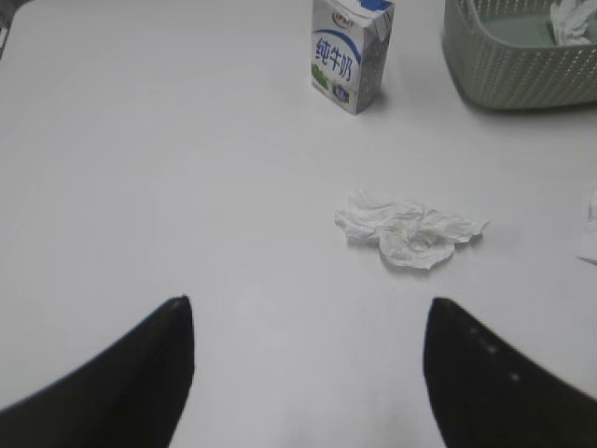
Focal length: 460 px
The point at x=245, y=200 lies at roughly 41.9 cm from the camera.
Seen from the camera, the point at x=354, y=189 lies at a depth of 42.2 cm.
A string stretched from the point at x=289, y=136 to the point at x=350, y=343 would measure 20.7 cm.
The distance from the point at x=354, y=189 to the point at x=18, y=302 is 30.0 cm.
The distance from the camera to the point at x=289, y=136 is 45.3 cm.
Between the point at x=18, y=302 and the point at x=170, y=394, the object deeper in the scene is the point at x=18, y=302.
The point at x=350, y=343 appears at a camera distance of 35.3 cm.
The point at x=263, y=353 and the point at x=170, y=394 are 26.0 cm apart.
